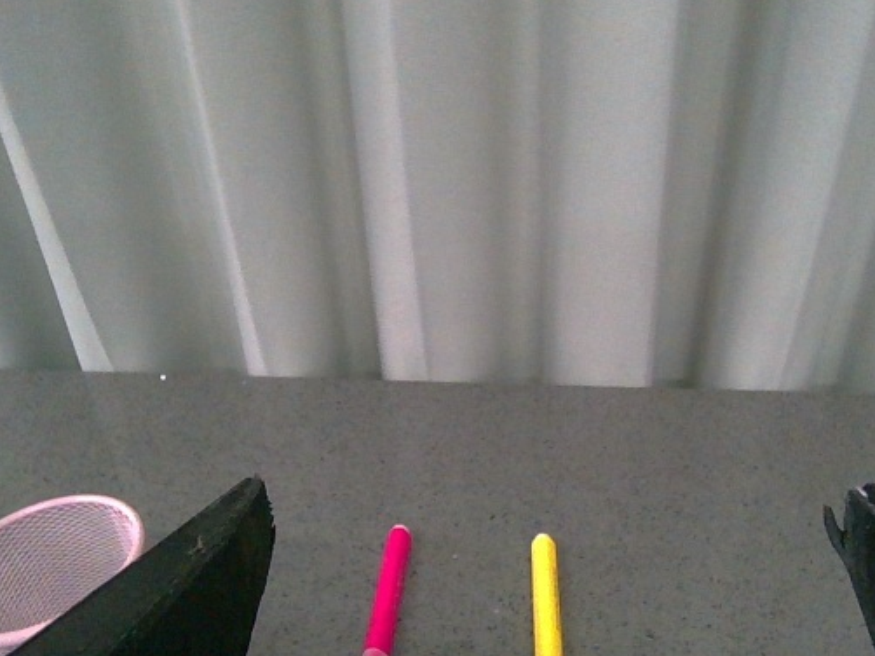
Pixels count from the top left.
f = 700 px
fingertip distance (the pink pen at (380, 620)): 34.5 centimetres.
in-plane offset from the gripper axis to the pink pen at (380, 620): Left 7.2 centimetres, down 27.4 centimetres.
